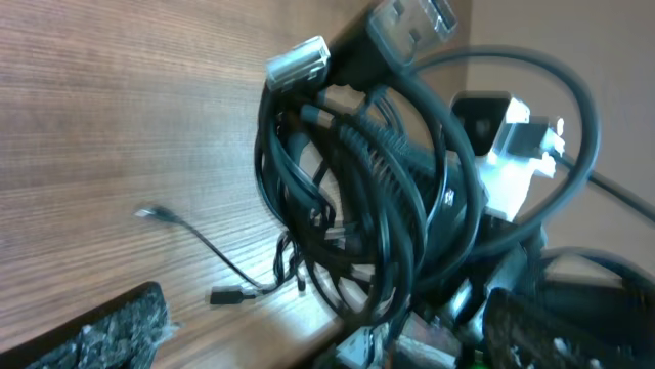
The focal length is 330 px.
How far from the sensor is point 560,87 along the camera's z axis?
67.1 centimetres

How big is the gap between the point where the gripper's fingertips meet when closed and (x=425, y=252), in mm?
66

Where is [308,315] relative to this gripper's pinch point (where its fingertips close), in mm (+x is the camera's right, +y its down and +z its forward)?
(-25, 137, 341)

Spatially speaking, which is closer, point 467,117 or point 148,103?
point 467,117

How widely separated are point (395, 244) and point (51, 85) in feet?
0.77

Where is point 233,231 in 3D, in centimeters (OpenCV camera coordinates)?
(-9.5, 4.6, 33.2)

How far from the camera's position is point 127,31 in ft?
0.79

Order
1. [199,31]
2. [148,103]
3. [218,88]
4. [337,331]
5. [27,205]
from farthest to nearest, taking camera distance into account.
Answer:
[337,331] → [218,88] → [199,31] → [148,103] → [27,205]

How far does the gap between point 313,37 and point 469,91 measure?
20.66 inches

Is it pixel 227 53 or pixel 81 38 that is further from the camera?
pixel 227 53

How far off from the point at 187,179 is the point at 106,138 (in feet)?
0.23

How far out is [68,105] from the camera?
8.60 inches

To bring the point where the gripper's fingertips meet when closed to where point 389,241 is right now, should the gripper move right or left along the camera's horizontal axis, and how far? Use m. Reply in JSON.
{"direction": "right", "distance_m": 0.026}

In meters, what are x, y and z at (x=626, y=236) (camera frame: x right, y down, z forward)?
(0.590, 0.100, 0.650)

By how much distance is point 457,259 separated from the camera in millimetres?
150

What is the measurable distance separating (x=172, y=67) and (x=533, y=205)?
0.76 m

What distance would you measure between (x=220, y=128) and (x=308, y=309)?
10.25 inches

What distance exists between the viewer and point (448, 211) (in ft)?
0.50

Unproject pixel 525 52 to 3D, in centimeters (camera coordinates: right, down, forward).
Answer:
(41.7, -28.1, 69.7)

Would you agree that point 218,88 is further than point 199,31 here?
Yes

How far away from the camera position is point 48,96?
0.21m

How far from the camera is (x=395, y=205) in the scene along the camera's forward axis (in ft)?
0.45

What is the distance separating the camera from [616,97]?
0.62m

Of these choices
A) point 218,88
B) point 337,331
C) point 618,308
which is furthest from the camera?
point 337,331

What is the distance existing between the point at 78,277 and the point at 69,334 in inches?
8.61

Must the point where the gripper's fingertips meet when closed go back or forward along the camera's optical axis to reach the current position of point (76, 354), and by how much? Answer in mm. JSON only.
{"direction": "back", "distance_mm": 32}

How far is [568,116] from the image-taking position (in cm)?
67.0
